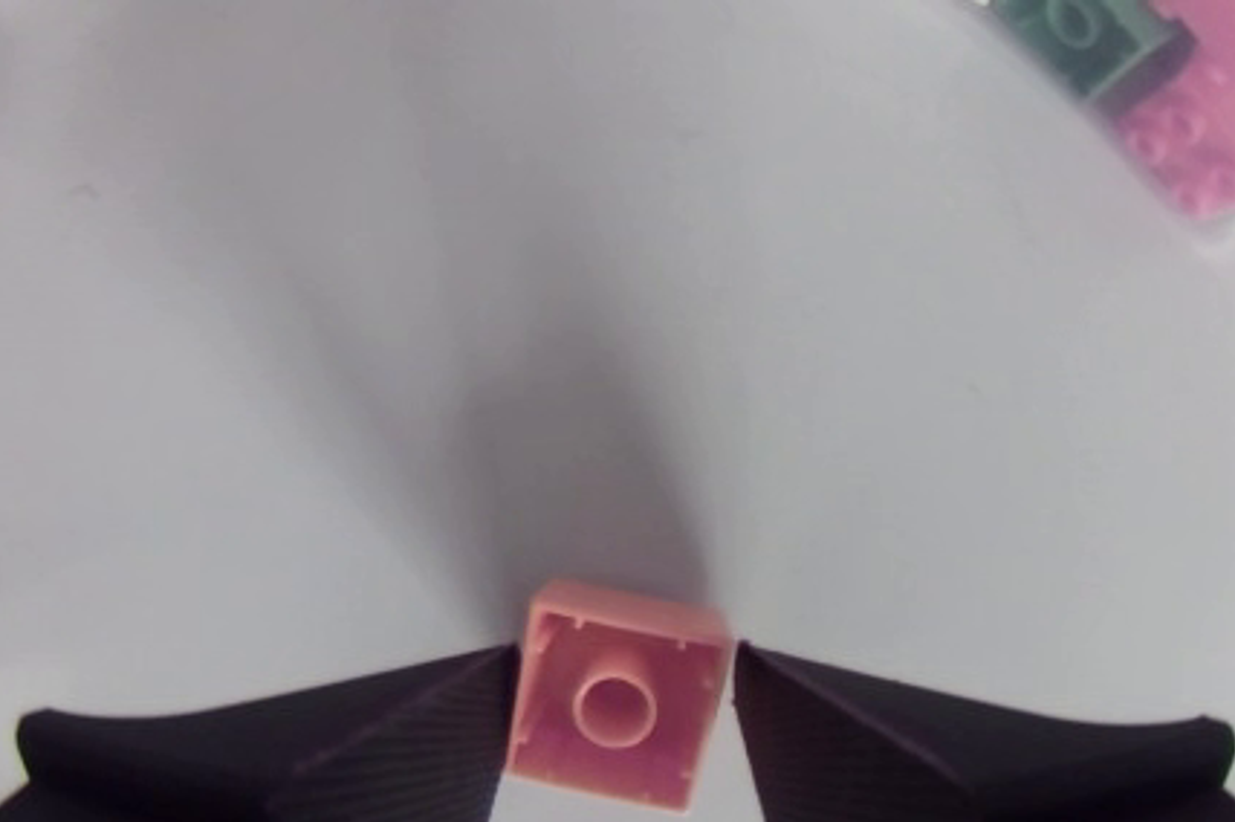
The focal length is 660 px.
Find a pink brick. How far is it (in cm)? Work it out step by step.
Location: (626, 655)
Edges: (522, 676), (715, 714)
Span in pixels = sqrt((715 - 522)^2 + (714 - 676)^2) = 197 px
True span ≈ 3.6 cm
Distance from the camera = focal length * true span / span in pixels = 660 * 3.6 / 197 = 12.1 cm
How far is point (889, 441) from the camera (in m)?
0.115
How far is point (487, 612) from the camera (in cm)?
12.2
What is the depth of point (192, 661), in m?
0.128
